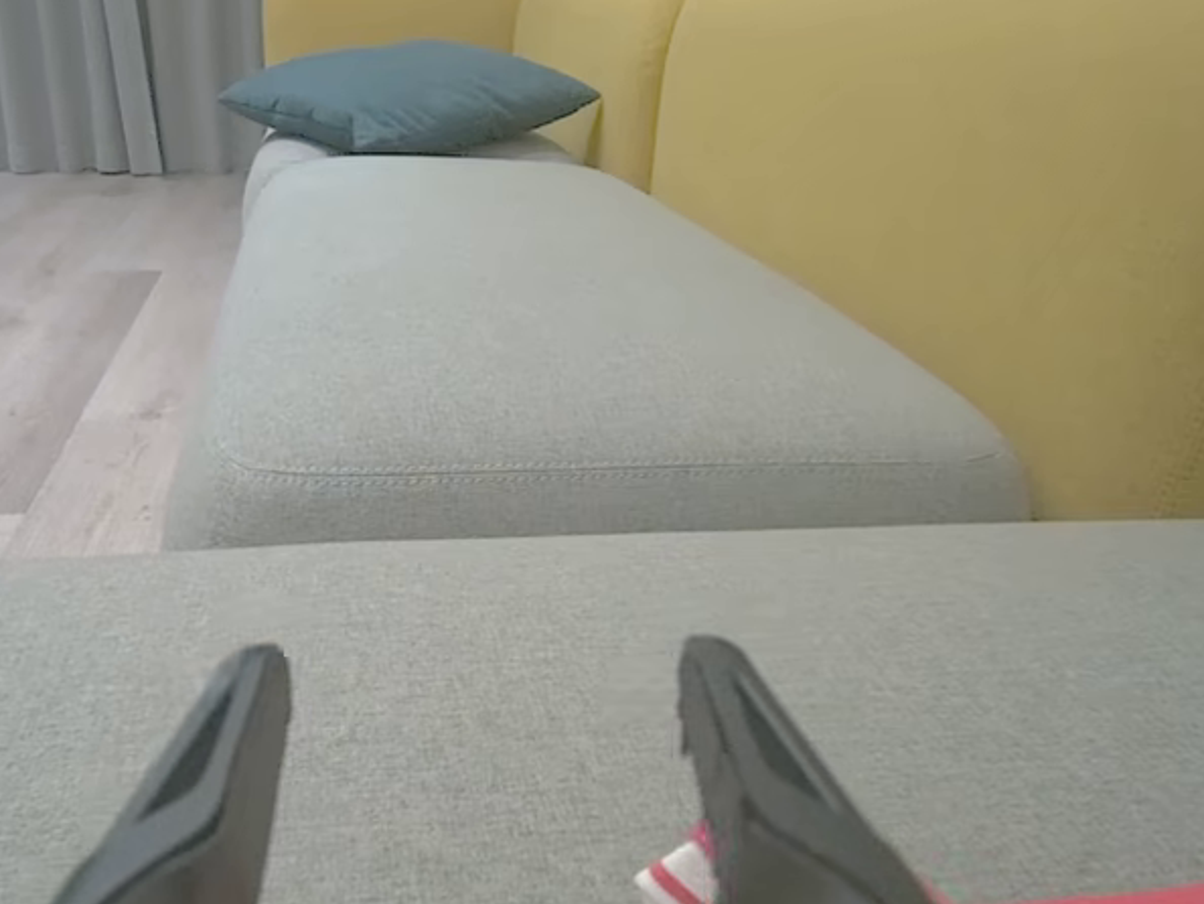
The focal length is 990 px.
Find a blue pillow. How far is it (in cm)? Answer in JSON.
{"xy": [420, 94], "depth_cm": 155.2}
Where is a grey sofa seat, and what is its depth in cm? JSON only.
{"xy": [1113, 702], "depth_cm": 31.6}
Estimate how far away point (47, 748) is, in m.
0.290
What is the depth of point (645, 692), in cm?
31.7
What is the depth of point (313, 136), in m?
1.605
